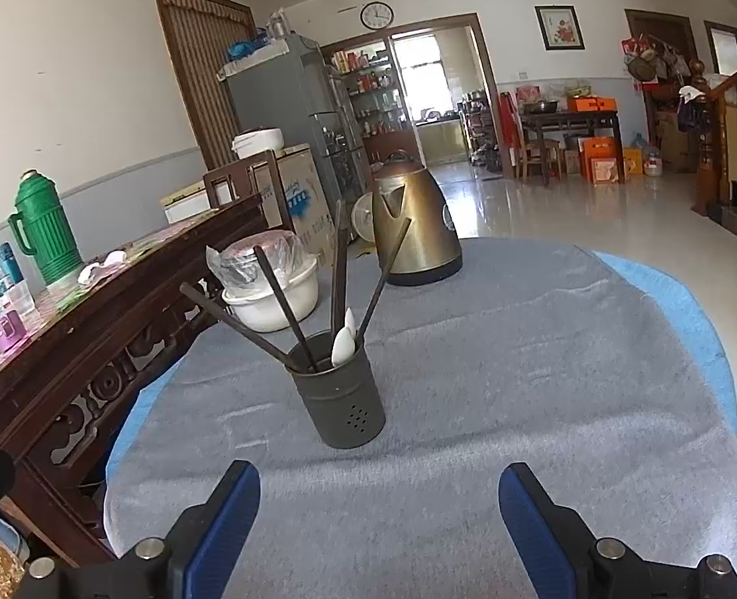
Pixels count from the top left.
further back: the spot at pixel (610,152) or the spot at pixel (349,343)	the spot at pixel (610,152)
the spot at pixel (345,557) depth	26 cm
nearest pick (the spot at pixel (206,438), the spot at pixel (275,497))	the spot at pixel (275,497)
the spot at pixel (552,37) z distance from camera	329 cm
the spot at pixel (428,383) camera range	44 cm
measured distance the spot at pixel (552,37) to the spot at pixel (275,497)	464 cm
